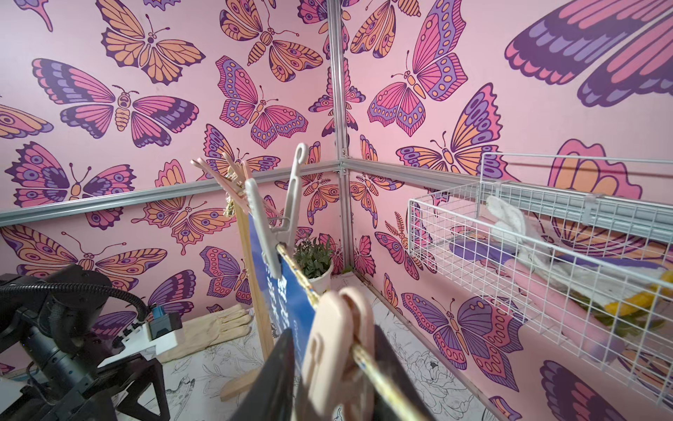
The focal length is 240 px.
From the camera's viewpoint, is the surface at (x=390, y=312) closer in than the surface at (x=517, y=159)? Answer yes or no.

No

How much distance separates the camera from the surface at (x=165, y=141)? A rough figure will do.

0.64 m

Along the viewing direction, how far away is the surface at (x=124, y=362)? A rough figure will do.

0.32 m

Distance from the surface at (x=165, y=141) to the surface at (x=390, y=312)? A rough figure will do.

0.78 m

